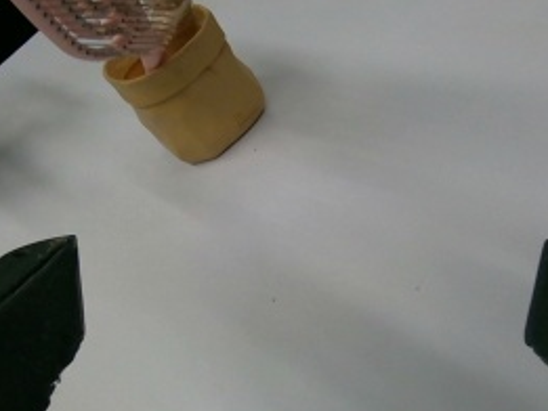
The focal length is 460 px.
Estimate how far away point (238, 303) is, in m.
0.242
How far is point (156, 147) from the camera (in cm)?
35.1
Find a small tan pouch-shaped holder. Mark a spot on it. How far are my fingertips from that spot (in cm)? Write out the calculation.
Where the fingertips would meet: at (293, 242), depth ≈ 11.2 cm
Small tan pouch-shaped holder: at (194, 99), depth ≈ 27.9 cm
Ahead = object depth − fingertip depth = 27.9 − 11.2 = 16.7 cm
Right of the fingertips ≈ -4.7 cm
Down from the fingertips ≈ -7.8 cm
Straight-line distance = √(ahead² + right² + down²) = √(16.7² + (-4.7)² + (-7.8)²) = 19.0 cm
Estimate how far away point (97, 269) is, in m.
0.299
